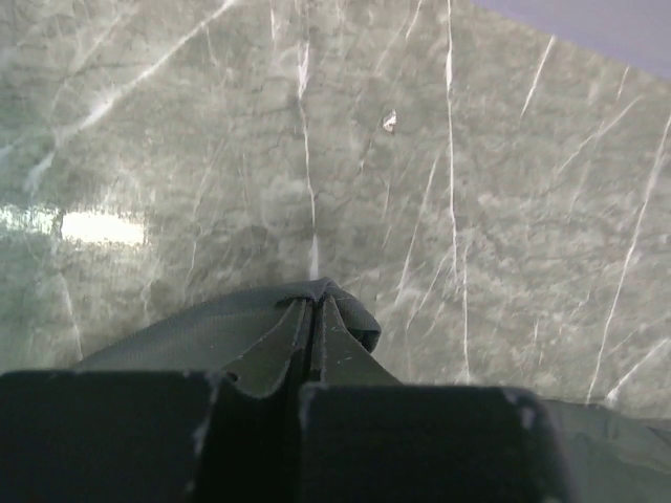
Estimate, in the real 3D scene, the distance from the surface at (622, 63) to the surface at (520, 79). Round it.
Straight-line distance, the surface at (622, 63) to the surface at (520, 79): 0.11 m.
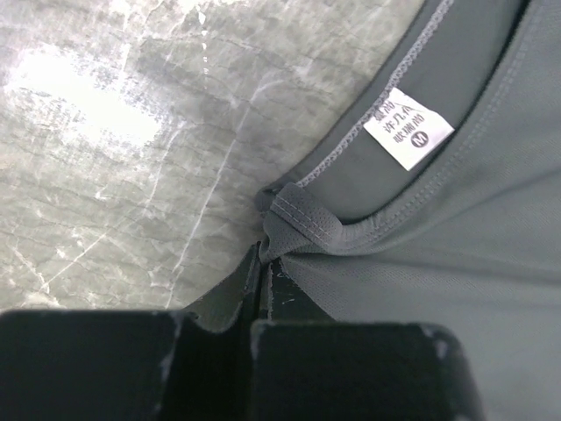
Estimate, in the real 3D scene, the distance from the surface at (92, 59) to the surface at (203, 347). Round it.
Straight-line distance, the surface at (92, 59) to the surface at (203, 347): 0.12 m.
